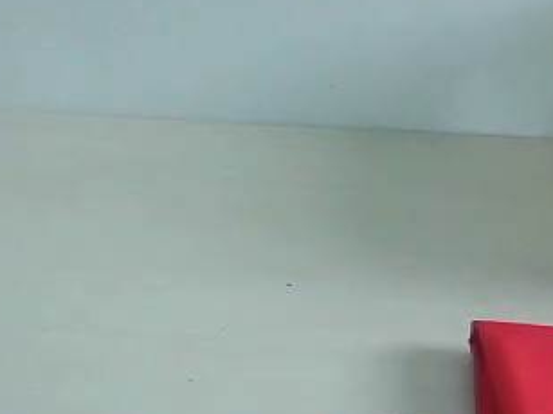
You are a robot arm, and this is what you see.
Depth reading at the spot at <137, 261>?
about 514 mm
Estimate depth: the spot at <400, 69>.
about 659 mm
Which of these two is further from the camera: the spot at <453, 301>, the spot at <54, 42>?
the spot at <54, 42>
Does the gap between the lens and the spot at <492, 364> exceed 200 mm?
yes
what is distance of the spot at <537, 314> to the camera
about 466 mm
